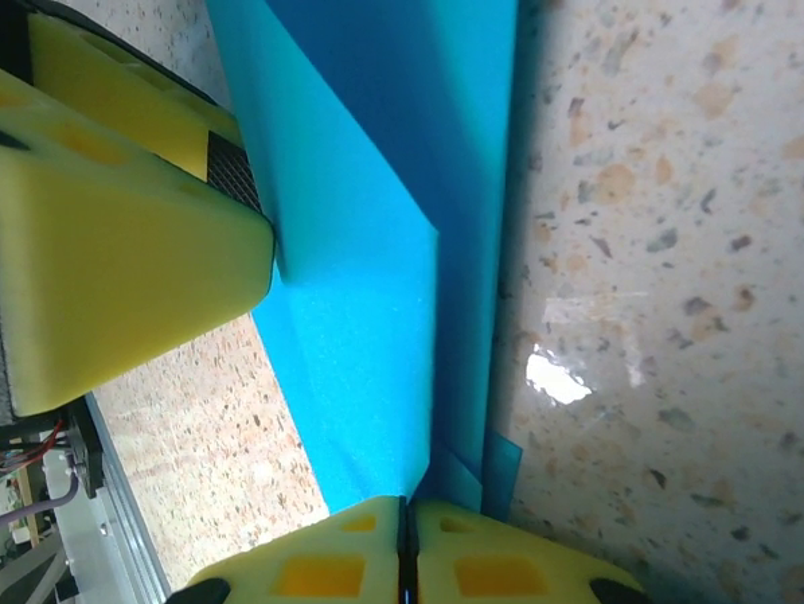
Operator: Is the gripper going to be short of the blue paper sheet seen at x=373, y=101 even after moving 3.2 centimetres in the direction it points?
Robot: No.
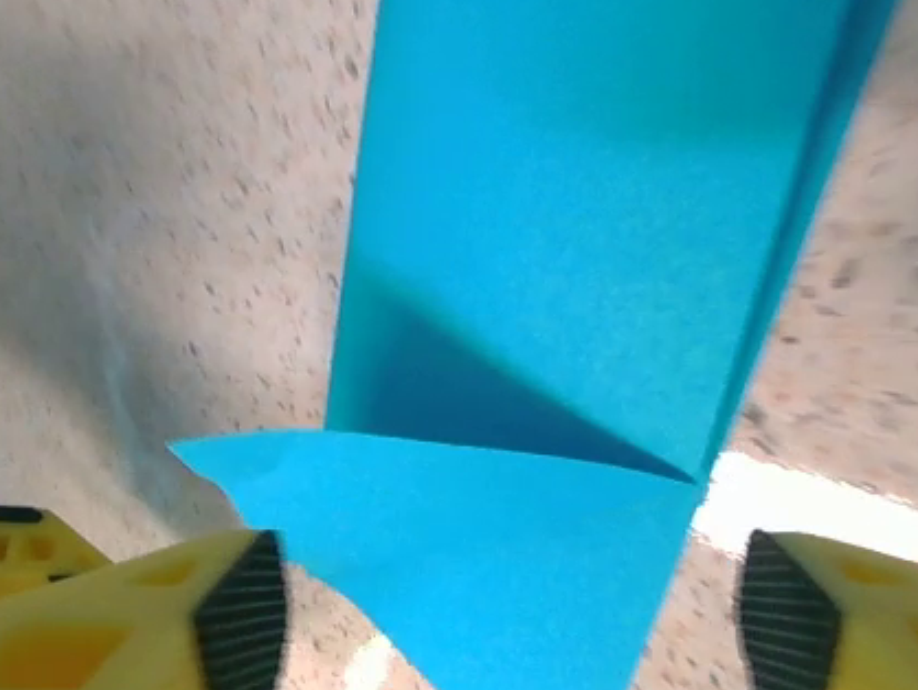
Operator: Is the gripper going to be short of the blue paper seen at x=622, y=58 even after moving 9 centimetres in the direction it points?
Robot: No.
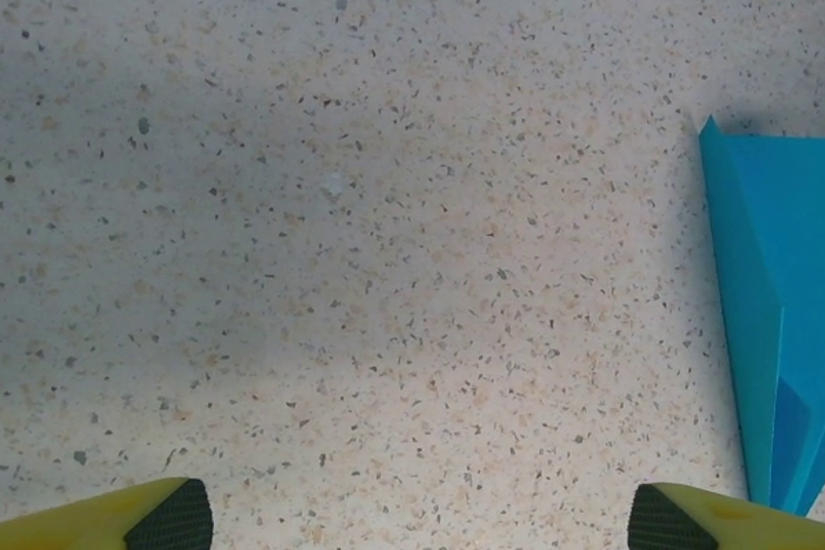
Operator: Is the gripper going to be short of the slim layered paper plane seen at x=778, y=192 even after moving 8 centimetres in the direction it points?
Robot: Yes.
